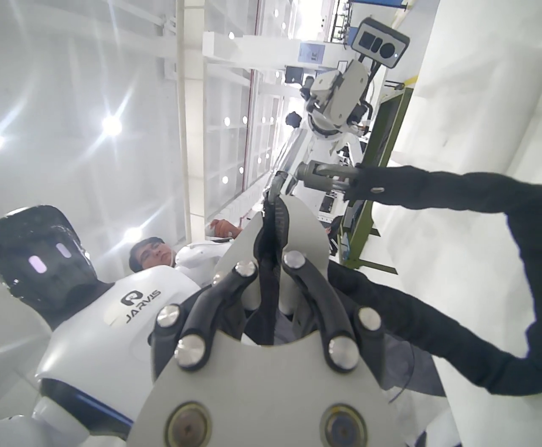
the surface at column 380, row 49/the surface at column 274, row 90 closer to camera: The surface at column 380, row 49
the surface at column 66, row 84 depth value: 2.64 m
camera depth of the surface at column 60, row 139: 2.71 m
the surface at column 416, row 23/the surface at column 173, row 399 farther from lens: The surface at column 416, row 23
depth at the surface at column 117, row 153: 3.46 m
